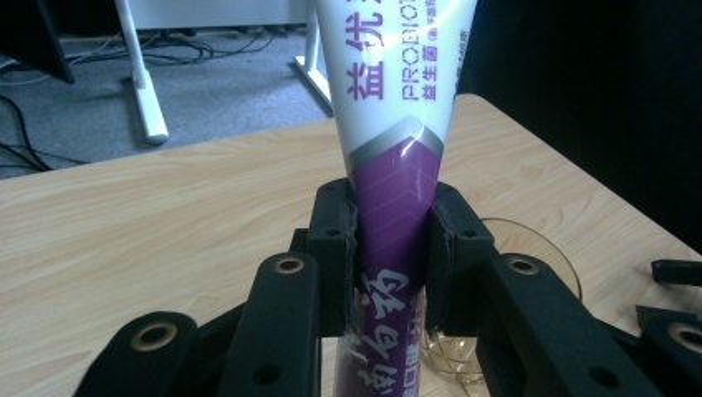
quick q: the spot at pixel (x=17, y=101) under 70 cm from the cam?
no
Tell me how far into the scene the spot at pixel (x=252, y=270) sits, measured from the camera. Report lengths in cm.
~29.7 cm
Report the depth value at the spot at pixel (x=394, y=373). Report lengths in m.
~0.097 m
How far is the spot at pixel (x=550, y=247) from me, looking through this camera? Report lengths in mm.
~231 mm
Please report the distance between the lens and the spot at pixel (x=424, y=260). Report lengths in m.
~0.092 m
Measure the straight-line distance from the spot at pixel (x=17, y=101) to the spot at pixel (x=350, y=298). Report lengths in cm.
~173.9 cm
